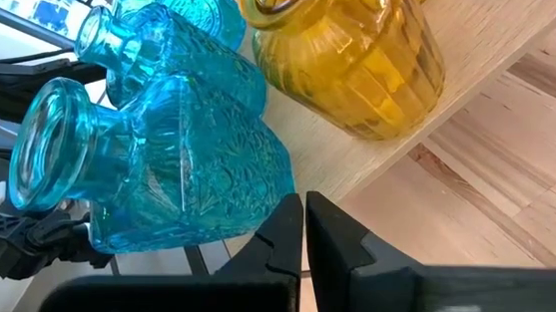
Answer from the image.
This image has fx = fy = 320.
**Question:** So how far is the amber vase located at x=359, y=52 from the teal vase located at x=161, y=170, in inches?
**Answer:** 3.2in

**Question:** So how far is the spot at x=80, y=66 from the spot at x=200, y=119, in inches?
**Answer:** 11.3in

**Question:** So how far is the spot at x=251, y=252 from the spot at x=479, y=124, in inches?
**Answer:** 10.9in

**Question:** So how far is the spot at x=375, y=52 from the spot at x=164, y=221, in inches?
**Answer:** 3.8in

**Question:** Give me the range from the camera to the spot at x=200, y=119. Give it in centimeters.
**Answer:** 13.2cm

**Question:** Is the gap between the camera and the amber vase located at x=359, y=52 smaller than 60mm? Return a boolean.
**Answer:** False

